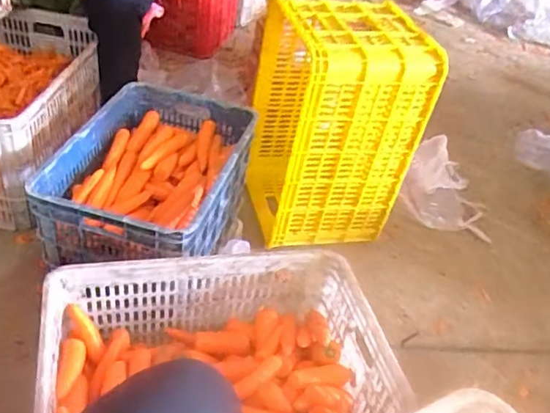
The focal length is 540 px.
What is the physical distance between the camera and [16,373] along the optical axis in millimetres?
1028

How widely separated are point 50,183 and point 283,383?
631mm

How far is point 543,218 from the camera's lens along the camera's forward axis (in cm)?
174.0

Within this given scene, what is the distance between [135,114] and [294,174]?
0.446 metres

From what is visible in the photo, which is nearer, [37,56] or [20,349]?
[20,349]

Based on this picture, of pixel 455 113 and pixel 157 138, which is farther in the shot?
pixel 455 113

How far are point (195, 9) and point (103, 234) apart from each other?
1.447 meters

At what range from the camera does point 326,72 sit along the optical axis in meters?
1.117

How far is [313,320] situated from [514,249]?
0.810 metres

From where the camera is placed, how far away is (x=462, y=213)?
1.651 m

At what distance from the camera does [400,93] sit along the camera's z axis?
3.934 feet

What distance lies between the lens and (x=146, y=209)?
121.8 centimetres

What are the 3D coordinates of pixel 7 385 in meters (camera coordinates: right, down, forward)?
(-0.532, 0.355, 1.010)

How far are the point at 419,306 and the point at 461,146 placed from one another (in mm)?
762

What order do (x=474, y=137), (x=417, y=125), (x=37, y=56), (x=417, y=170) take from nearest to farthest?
1. (x=417, y=125)
2. (x=37, y=56)
3. (x=417, y=170)
4. (x=474, y=137)

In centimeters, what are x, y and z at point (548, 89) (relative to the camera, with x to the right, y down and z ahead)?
(119.6, -51.1, 262.3)

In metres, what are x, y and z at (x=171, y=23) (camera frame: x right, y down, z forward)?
(-0.418, -0.727, 2.192)

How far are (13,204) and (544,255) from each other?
143.3 cm

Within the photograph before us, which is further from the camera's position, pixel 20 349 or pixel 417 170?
pixel 417 170

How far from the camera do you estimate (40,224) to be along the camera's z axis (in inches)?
42.49

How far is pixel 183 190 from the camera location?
1237mm

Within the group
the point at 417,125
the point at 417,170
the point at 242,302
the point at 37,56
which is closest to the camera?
the point at 242,302

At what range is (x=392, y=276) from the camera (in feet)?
4.743
